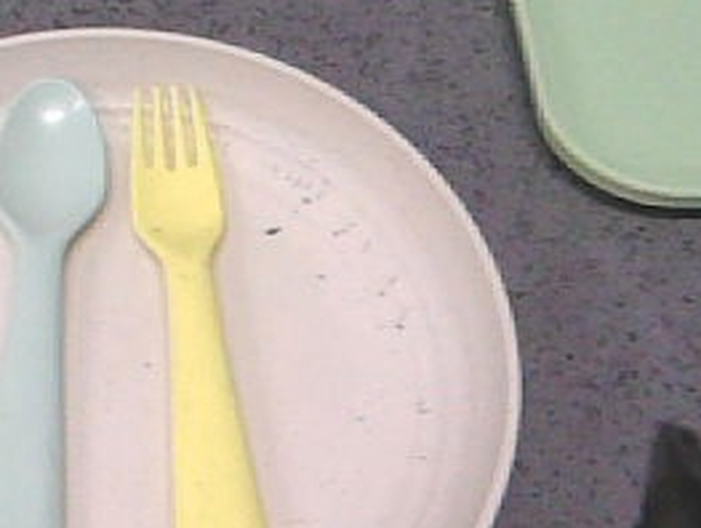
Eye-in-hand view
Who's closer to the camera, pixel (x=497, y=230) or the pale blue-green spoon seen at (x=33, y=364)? The pale blue-green spoon seen at (x=33, y=364).
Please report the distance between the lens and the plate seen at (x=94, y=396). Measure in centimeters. ~33.1 centimetres.
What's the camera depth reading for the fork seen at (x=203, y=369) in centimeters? ~32.9 centimetres.
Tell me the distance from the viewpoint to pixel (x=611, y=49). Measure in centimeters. ~41.9 centimetres.
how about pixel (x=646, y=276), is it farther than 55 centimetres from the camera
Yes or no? No.
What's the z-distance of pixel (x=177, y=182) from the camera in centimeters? ~36.3 centimetres.
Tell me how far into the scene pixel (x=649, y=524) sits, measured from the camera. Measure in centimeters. ~11.6 centimetres.
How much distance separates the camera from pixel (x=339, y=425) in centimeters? ~33.4 centimetres.
